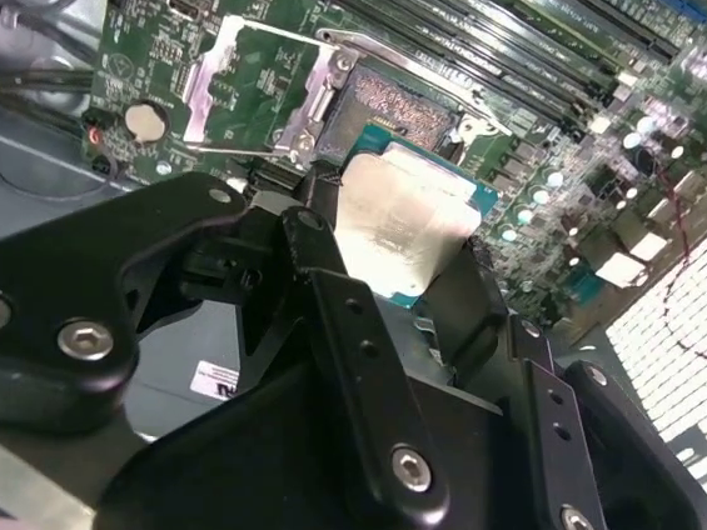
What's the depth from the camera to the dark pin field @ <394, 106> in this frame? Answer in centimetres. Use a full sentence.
The camera sees the dark pin field @ <394, 106> at a depth of 24.5 cm.
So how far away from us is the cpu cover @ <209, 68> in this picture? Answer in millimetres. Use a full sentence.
The cpu cover @ <209, 68> has a depth from the camera of 196 mm.
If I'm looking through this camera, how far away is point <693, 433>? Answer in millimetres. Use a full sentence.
The z-distance from the camera to point <693, 433> is 216 mm.
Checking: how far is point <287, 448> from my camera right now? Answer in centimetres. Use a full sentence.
In camera coordinates, point <287, 448> has a depth of 6.5 cm.
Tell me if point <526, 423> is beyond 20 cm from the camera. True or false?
false
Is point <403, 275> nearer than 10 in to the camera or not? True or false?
true
